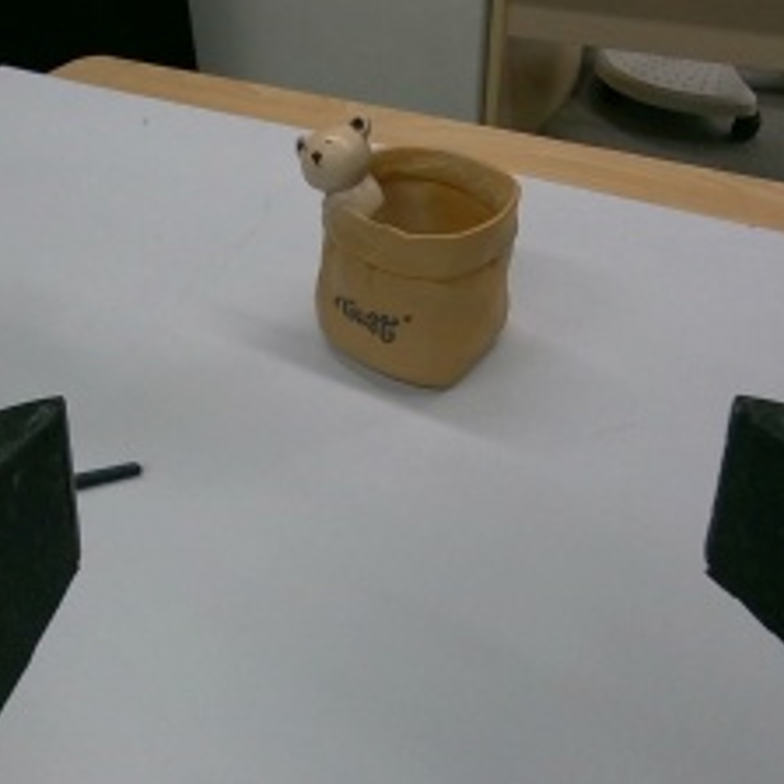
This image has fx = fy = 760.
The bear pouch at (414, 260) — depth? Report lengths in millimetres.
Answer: Measured from the camera, the bear pouch at (414, 260) is 282 mm away.
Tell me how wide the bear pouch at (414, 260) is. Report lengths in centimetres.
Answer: The width of the bear pouch at (414, 260) is 7.5 cm.
